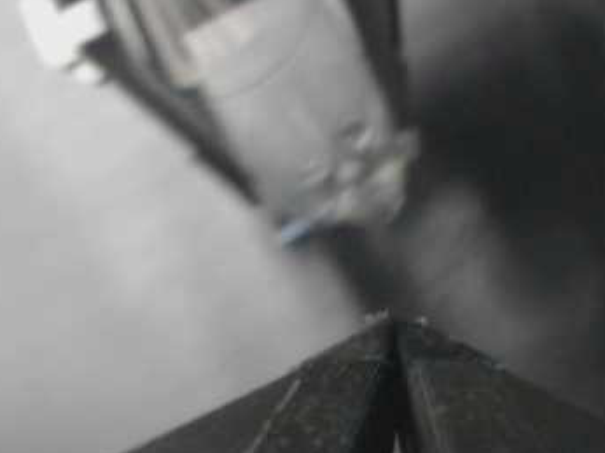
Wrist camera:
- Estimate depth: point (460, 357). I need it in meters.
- Seen from the camera, point (460, 357) lies at a depth of 0.130 meters.
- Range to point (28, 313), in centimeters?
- The distance between the lens and point (28, 313) is 52.4 centimeters.
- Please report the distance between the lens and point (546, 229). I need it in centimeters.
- Seen from the camera, point (546, 229) lies at a depth of 43.2 centimeters.
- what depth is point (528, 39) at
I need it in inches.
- From the viewpoint of this photo, point (528, 39) is 18.9 inches away.
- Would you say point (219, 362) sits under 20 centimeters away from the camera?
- No.
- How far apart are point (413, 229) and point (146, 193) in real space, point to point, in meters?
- In the real scene, point (413, 229) and point (146, 193) are separated by 0.135 meters, point to point.
